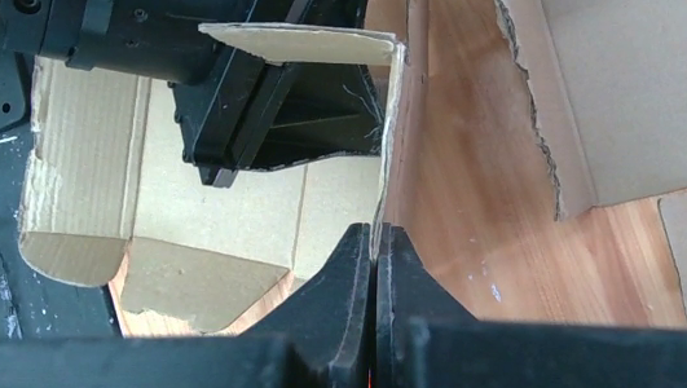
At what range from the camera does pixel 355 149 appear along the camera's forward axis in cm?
24.7

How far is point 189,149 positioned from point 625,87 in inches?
7.54

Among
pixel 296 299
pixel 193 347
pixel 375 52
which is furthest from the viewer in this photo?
pixel 375 52

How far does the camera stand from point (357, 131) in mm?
236

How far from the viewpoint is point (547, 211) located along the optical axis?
258mm

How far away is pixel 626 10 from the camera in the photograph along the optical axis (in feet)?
0.796

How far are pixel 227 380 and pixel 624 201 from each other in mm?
252

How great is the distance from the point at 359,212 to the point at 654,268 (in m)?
0.140

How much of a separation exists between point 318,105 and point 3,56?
9.33 inches

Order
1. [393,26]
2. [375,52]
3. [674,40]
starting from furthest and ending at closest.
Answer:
[393,26] > [674,40] > [375,52]

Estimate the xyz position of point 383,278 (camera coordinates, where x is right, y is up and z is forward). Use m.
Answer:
(0.008, -0.016, 0.103)

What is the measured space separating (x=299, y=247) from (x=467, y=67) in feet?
0.408

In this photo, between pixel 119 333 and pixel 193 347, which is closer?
pixel 193 347

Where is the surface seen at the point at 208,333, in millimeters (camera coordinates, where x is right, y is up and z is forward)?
(-70, -73, 300)

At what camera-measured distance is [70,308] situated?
338mm

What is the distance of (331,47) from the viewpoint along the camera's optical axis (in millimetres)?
147

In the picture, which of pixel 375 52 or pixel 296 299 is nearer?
pixel 296 299

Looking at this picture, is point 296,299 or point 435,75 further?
point 435,75

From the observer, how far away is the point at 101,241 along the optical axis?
293 millimetres

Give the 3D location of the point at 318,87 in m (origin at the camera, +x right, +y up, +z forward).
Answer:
(-0.009, 0.040, 0.207)

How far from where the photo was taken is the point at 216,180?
0.619ft

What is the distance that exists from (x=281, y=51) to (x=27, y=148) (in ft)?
0.833

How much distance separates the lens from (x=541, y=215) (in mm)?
259
